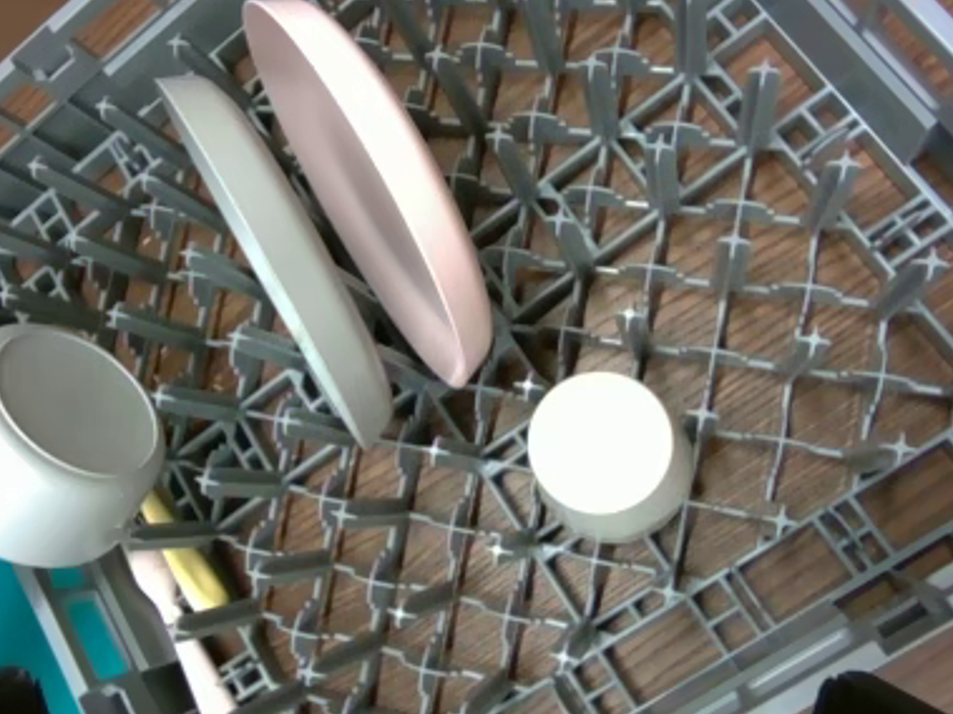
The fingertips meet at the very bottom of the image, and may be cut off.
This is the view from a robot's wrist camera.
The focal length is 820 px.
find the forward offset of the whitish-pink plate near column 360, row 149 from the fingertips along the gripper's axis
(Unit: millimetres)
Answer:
Approx. 216mm
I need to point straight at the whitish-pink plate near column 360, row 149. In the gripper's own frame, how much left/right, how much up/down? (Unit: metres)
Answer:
Left: 0.024m, up: 0.038m
